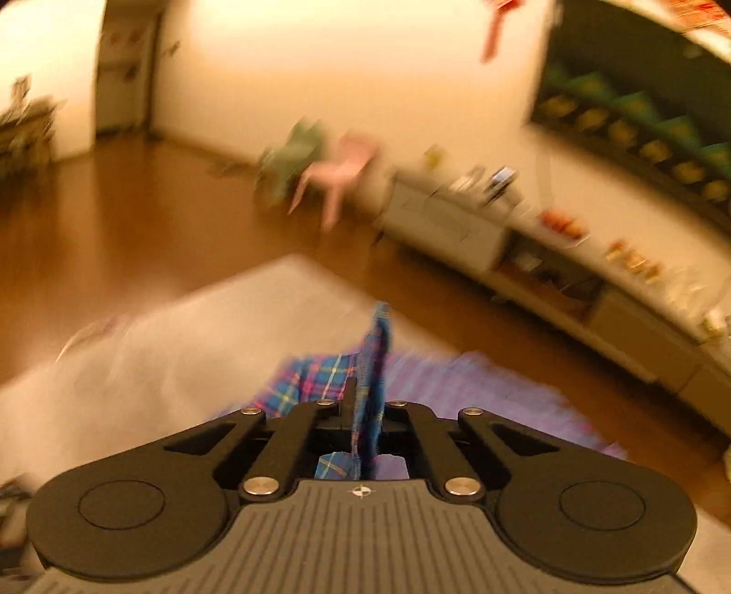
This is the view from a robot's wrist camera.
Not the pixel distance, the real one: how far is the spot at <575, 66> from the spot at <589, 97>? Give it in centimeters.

Around 16 cm.

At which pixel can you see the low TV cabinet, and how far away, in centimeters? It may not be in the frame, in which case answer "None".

<526, 256>, 152 cm

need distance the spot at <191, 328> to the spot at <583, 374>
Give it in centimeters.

They're about 154 cm apart.

